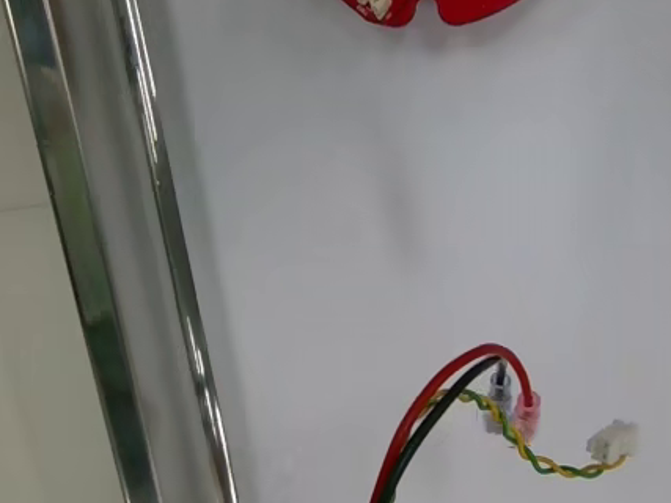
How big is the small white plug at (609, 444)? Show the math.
True size ≈ 1.8 cm
Edges: (591, 454), (637, 431)
Size in the image = √((637 − 591)² + (454 − 431)²) = 51 px
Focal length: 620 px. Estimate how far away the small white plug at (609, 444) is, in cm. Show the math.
Distance = focal length × true size ÷ size in the image = 620 × 1.8 ÷ 51 = 21.9 cm
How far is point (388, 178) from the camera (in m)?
0.192
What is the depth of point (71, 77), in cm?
16.2
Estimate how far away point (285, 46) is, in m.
0.183
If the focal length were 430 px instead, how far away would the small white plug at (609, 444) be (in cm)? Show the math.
Distance = focal length × true size ÷ size in the image = 430 × 1.8 ÷ 51 = 15.2 cm
